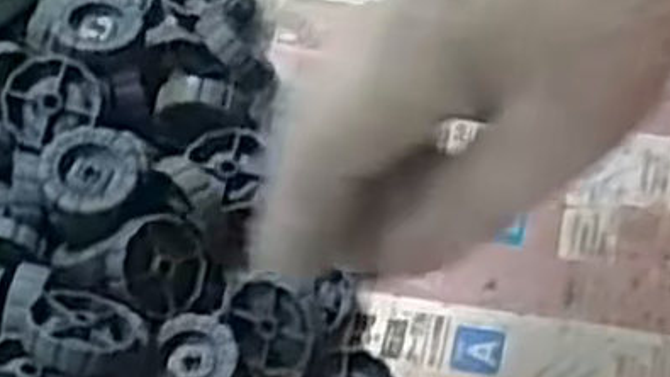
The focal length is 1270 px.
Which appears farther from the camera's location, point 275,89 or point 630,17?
point 275,89

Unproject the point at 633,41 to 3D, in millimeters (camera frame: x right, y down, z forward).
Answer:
(87, -43, 367)

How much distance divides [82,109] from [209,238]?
0.241 ft

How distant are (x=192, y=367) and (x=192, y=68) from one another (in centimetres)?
14.2

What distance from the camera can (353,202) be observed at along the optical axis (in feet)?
1.306

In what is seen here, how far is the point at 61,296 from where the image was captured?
47.7 centimetres

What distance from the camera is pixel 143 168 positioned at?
51.9 centimetres

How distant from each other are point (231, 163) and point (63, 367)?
0.404 feet

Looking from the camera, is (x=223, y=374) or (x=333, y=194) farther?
(x=223, y=374)

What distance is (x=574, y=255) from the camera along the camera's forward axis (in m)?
0.519

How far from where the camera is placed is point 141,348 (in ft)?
1.553

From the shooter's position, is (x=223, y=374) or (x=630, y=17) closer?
(x=630, y=17)

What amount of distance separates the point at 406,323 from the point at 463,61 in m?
0.170

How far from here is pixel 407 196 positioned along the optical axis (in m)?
0.399

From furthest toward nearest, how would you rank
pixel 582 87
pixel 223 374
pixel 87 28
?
pixel 87 28 → pixel 223 374 → pixel 582 87

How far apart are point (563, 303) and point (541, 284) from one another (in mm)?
12

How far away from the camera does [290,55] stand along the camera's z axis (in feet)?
1.922

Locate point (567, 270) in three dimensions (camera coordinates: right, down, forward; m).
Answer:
(0.095, 0.034, 0.516)

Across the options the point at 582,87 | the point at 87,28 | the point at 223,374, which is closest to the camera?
the point at 582,87

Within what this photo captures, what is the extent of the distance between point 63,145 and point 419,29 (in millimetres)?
190

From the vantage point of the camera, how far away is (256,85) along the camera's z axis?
1.854ft

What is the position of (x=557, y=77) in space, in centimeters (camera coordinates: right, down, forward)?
(6.3, -3.2, 35.9)

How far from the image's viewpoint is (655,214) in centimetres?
52.4
